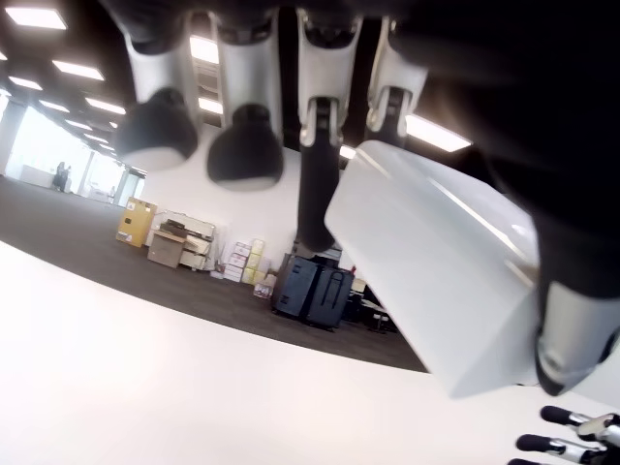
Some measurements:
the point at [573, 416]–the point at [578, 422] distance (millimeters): 8
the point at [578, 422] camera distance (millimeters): 194
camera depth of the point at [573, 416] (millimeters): 201
